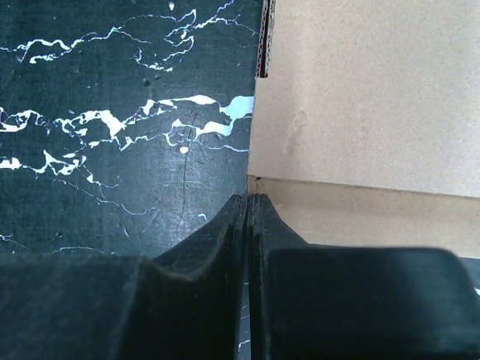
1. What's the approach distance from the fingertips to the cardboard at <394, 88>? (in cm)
2.3 cm
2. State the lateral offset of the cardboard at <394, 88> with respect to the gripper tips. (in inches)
2.4 in to the right
